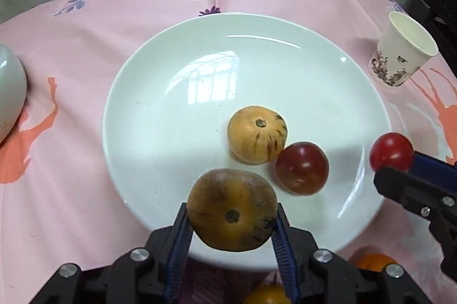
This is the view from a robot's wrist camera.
Looking at the picture, what's the actual width of the yellow speckled fruit at [256, 133]? Tell me briefly. Around 45 mm across.
Camera distance of the dark red fruit at [301, 167]? Answer in a sentence. The depth is 164 mm.
Work out how far the white plate is from the camera's viewpoint. Tell me briefly. About 224 mm from the camera.
Compare the brown fruit at [232, 209] with the yellow speckled fruit at [256, 133]: which one is closer to the camera? Tell me briefly. Going with the brown fruit.
